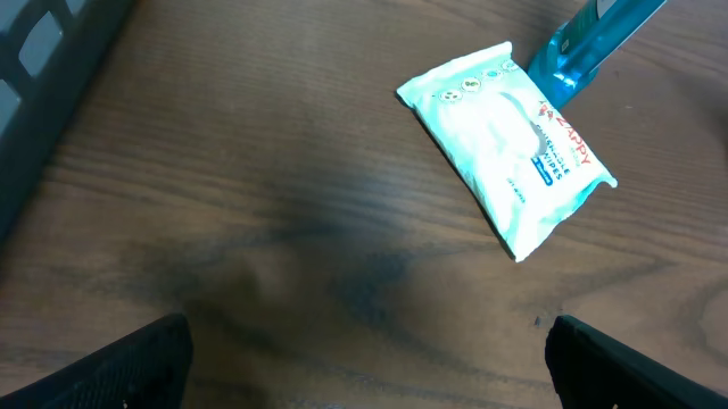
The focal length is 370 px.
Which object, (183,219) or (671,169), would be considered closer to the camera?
(183,219)

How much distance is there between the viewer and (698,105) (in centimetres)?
31.6

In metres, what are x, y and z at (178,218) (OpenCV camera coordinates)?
(-0.094, 0.007, 0.184)

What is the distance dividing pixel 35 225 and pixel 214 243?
0.259ft

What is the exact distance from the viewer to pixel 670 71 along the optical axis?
1.070ft

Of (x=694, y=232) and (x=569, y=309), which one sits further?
(x=694, y=232)

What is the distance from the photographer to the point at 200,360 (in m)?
0.162

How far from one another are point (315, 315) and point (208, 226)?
0.229 feet

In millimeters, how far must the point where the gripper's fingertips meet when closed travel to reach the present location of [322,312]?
91

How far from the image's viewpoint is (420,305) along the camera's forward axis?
0.194 meters

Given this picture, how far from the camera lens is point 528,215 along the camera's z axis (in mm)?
207

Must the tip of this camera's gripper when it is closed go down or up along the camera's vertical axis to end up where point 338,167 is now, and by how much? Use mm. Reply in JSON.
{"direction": "up", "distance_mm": 56}

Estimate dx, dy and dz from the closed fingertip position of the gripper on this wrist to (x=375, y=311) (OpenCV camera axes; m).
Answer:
(0.005, 0.020, 0.092)

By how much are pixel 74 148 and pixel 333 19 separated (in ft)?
0.584

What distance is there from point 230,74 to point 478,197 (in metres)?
0.167

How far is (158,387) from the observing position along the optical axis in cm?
8.3

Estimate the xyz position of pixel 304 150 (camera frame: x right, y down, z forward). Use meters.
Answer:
(-0.036, -0.032, 0.214)

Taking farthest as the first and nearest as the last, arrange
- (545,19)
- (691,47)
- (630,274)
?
(691,47), (545,19), (630,274)

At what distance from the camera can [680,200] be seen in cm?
26.5

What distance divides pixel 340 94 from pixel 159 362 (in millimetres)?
188

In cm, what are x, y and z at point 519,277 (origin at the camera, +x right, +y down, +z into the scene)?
(8.8, 4.2, 21.2)

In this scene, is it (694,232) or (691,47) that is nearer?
(694,232)

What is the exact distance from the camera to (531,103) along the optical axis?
21.7cm

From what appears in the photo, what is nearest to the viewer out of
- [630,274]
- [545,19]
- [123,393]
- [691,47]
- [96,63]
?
[123,393]

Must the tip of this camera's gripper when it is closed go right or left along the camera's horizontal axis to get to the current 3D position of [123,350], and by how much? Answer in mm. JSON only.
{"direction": "left", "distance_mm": 47}

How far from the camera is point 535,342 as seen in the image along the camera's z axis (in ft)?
0.654
